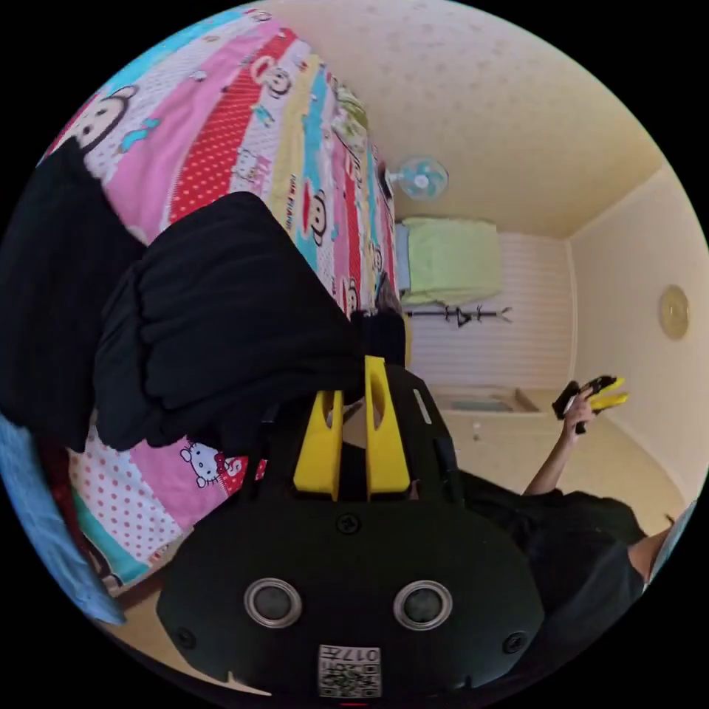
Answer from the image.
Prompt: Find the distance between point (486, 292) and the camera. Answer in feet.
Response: ~6.4ft

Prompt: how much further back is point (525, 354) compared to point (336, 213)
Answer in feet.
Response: ~5.0ft

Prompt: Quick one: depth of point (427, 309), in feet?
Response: ~7.8ft

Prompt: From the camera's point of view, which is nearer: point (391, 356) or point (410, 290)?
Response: Point (391, 356)

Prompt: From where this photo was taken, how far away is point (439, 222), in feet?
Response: ~6.2ft

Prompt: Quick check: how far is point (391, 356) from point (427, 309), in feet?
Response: ~5.9ft

